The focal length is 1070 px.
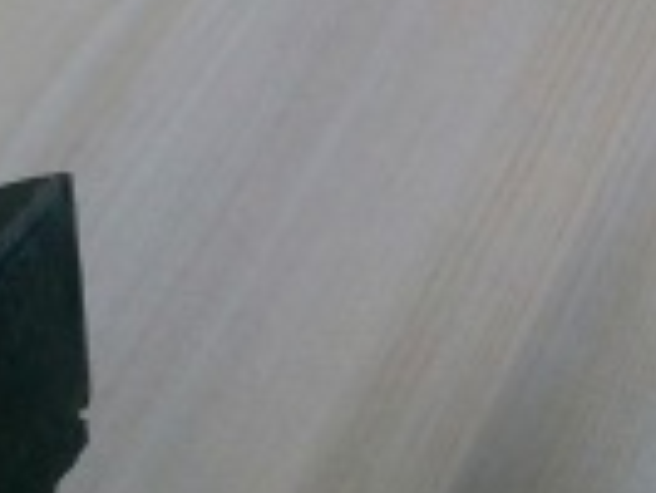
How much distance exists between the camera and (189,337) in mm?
157

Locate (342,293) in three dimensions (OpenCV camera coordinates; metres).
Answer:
(0.002, 0.007, 0.159)

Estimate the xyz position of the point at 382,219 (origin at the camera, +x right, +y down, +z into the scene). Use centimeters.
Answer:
(0.9, -0.4, 16.4)

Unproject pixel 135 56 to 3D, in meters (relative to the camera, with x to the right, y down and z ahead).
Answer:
(-0.031, -0.031, 0.175)

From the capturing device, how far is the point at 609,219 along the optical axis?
162mm

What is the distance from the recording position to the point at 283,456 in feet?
0.495

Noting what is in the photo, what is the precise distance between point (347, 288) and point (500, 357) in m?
0.025

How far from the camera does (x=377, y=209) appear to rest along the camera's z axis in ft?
0.539

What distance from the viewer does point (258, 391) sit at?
15.4cm

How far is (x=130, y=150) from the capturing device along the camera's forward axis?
0.554 feet

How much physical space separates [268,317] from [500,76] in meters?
0.055

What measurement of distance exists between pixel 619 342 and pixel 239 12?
8.1 cm

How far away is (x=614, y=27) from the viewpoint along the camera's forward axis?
0.576 feet

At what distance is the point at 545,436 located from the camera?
15.1 cm

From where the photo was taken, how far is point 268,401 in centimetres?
15.4
